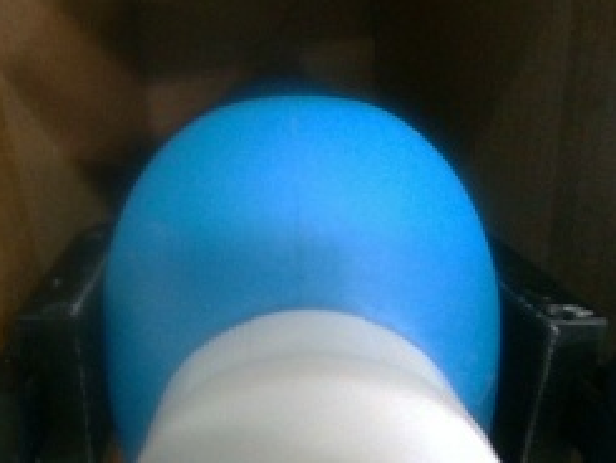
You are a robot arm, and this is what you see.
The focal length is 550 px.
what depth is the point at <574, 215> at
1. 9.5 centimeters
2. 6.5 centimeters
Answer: 1
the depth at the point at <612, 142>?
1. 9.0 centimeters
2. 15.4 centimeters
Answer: 1
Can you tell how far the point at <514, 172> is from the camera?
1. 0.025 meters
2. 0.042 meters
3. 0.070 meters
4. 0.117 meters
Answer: 4
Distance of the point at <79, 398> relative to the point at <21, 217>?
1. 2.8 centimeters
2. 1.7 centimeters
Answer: 1
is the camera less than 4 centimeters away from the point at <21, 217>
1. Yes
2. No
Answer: 2
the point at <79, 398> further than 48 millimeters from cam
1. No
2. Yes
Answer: 2
